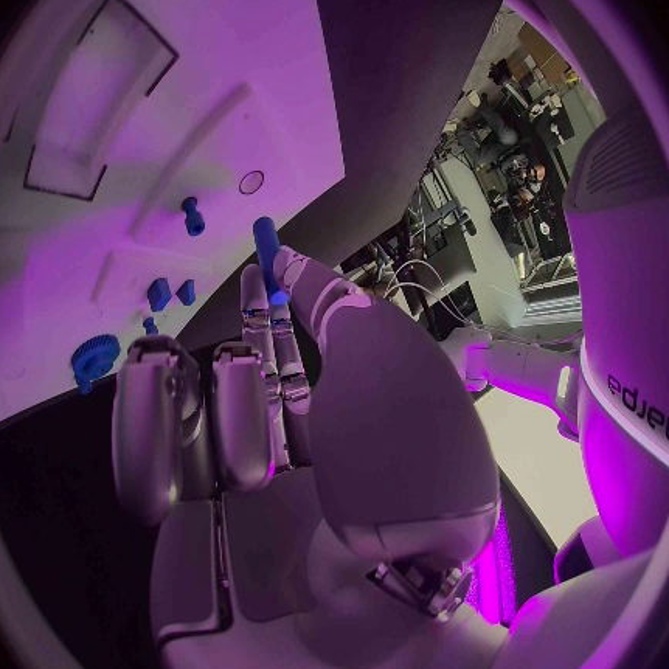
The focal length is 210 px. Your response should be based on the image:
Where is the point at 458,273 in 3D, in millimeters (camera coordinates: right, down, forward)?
(912, -360, 1367)

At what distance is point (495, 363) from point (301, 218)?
44.3 cm

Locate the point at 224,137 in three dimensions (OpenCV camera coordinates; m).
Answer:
(-0.067, -0.099, 0.097)

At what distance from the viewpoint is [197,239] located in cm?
15.9

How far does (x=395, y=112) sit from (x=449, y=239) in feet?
4.83

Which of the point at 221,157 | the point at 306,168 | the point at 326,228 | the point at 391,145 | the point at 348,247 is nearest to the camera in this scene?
the point at 221,157

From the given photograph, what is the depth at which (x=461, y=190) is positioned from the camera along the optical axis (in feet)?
7.60

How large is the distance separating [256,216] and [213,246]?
51 millimetres

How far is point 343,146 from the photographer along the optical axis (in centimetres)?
18.9

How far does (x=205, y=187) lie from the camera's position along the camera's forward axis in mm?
119

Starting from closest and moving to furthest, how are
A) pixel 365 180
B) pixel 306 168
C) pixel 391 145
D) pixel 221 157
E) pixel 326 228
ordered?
1. pixel 221 157
2. pixel 306 168
3. pixel 391 145
4. pixel 365 180
5. pixel 326 228

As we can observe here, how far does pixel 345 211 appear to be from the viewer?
13.66 inches

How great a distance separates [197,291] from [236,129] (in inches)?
7.37

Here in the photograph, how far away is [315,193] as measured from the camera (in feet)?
0.77

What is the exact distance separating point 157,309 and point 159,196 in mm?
102

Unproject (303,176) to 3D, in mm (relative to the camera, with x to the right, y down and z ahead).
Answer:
(-31, -131, 192)

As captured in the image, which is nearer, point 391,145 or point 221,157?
point 221,157

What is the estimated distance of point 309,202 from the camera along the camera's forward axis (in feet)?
0.81

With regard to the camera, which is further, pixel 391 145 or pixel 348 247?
pixel 348 247

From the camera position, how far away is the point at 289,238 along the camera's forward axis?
0.30 meters

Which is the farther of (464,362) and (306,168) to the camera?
(464,362)

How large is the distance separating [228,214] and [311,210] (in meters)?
0.13

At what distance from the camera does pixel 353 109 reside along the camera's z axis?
0.15 metres
